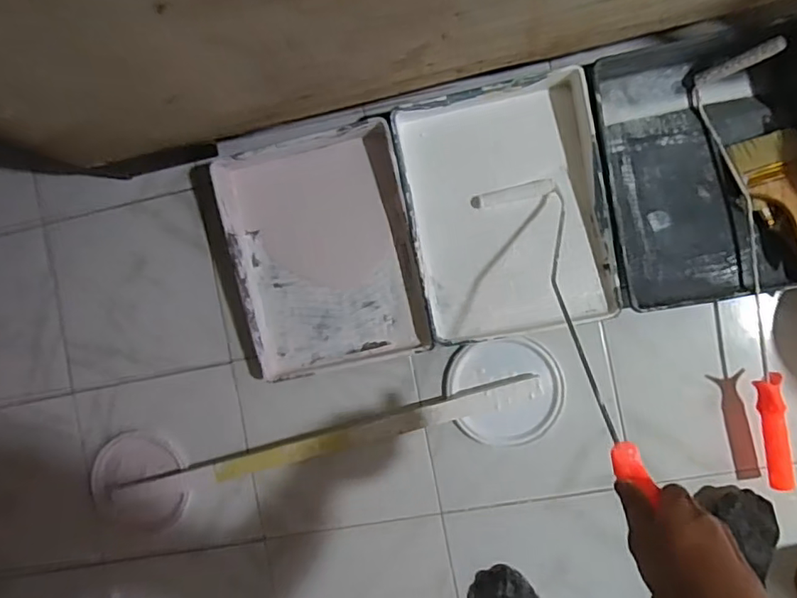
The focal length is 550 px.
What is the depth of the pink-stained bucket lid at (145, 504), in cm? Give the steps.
Edges: (91, 493), (189, 493)
Physical size ~ 16.9 cm
Size in the image = 189 - 91 = 98 px
Distance = focal length * physical size / size in the image = 550 * 16.9 / 98 = 94.8 cm
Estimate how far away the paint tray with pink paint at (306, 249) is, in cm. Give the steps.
Edges: (296, 139), (347, 363)
Physical size ~ 35.9 cm
Size in the image = sqrt((347 - 296)**2 + (363 - 139)**2) = 230 px
Distance = focal length * physical size / size in the image = 550 * 35.9 / 230 = 85.8 cm
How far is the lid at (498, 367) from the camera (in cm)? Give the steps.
Edges: (443, 389), (565, 389)
Physical size ~ 18.9 cm
Size in the image = 565 - 443 = 122 px
Distance = focal length * physical size / size in the image = 550 * 18.9 / 122 = 85.2 cm
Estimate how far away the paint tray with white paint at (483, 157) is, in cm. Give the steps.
Edges: (485, 93), (526, 331)
Physical size ~ 35.9 cm
Size in the image = sqrt((526 - 485)**2 + (331 - 93)**2) = 242 px
Distance = focal length * physical size / size in the image = 550 * 35.9 / 242 = 81.6 cm
